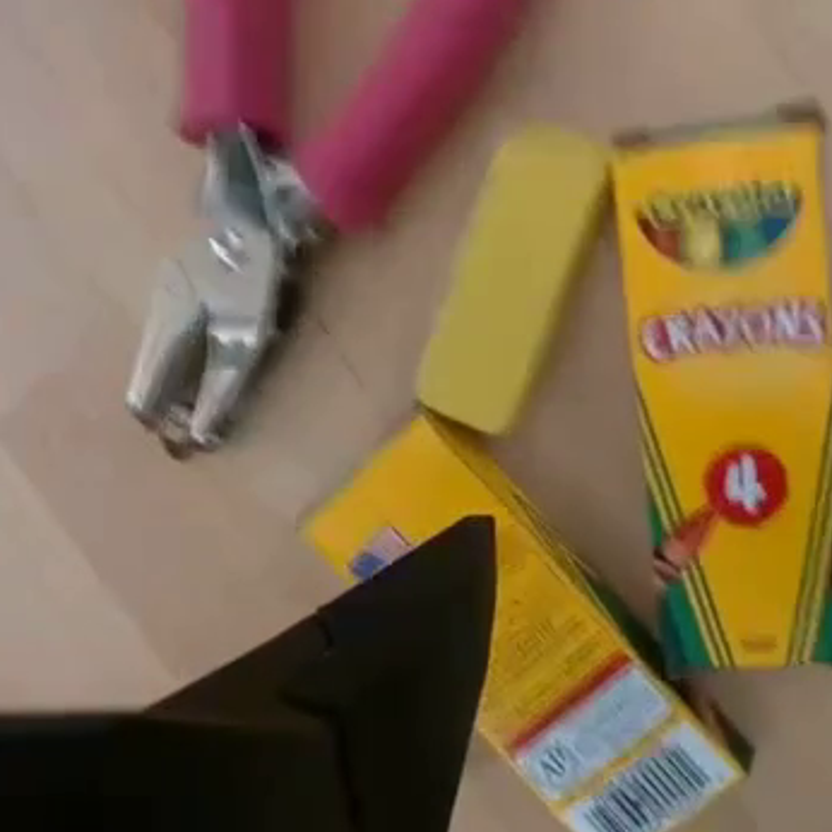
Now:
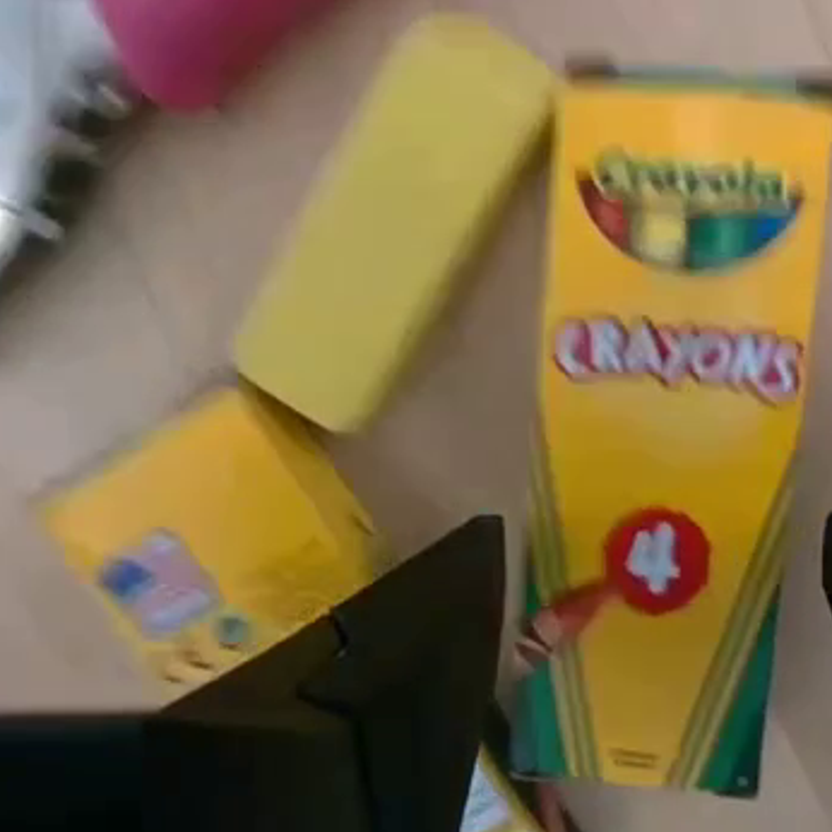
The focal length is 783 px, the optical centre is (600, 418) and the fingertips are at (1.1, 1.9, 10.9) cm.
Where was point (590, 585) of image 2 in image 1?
[699, 513]
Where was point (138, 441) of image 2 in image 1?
[362, 463]
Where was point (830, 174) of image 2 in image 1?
[820, 176]
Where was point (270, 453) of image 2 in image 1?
[452, 456]
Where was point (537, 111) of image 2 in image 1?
[599, 181]
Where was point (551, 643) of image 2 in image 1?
[679, 563]
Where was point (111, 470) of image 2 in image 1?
[348, 487]
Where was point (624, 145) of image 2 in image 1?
[663, 187]
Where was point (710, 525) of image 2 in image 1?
[781, 451]
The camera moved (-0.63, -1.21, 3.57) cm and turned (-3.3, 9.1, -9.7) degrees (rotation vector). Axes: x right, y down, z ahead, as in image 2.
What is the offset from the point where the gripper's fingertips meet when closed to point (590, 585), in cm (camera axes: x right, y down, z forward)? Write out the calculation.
Same point in image 1: (699, 513)
Lens distortion: small
Without the rotation = (699, 513) rotated by (3.3, -9.1, 9.7) degrees = (561, 472)
Parallax in y = 472 - 585 = -113 px
Pixels from centre = 472 - 418 = 54 px
Depth = (focal length * move down - pixels from centre * move ahead) / parallax = (783 * (-1.21) - 54 * 3.57) / (-113) = (-947.43 - 192.78) / (-113) = -1140.21 / (-113) = 10.1 cm
Right of the camera = (x - centre x) * depth / focal length = (590 - 600) * 10.1 / 783 = -0.1 cm
Down from the camera = (y - centre y) * depth / focal length = (585 - 418) * 10.1 / 783 = 2.2 cm
From the fingertips = (right, down, depth) - fingertips = (-0.1, 2.2, 10.1) - (1.1, 1.9, 10.9) = (-1.2, 0.3, -0.8) cm
Is that point where the fingertips would close? yes
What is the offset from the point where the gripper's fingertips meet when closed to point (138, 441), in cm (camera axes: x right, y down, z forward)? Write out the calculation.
Same point in image 1: (362, 463)
Lens distortion: small
Without the rotation = (362, 463) rotated by (3.3, -9.1, 9.7) degrees = (218, 365)
Parallax in x = 218 - 138 = 80 px
Pixels from centre = 218 - 600 = -382 px
Depth = (focal length * move right - pixels from centre * move ahead) / parallax = (783 * (-0.63) - (-382) * 3.57) / 80 = (-493.29 - (-1363.74)) / 80 = 870.45 / 80 = 10.9 cm
Right of the camera = (x - centre x) * depth / focal length = (138 - 600) * 10.9 / 783 = -6.4 cm
Down from the camera = (y - centre y) * depth / focal length = (441 - 418) * 10.9 / 783 = 0.3 cm
From the fingertips = (right, down, depth) - fingertips = (-6.4, 0.3, 10.9) - (1.1, 1.9, 10.9) = (-7.5, -1.6, 0.0) cm
Is that point where the fingertips would close? no
